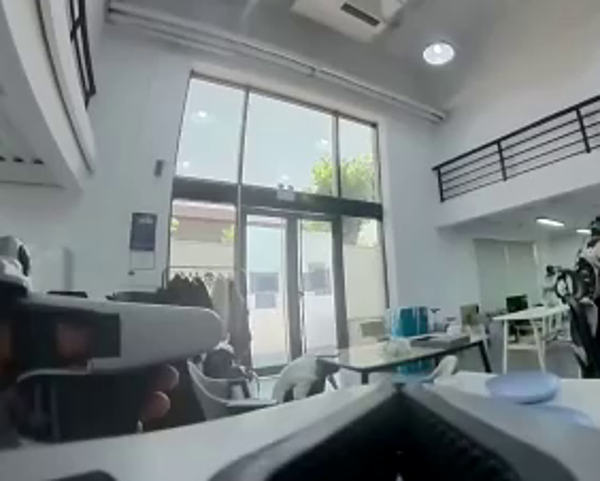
Length of the straight line joining pixel <250, 41> and pixel <590, 416> in feet?
Roughly 17.2 feet

Out of pixel <250, 41> and pixel <324, 50>, which one is the farther away?
Pixel <324, 50>

How far is pixel <526, 258> beyond pixel <588, 32> as seen from the camera in feet?
Roughly 12.4 feet

